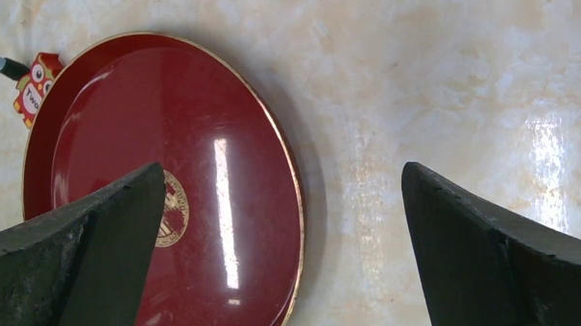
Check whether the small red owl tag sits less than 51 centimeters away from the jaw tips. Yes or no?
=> yes
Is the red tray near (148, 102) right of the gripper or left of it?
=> left
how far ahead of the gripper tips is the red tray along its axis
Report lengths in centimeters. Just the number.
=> 16.5
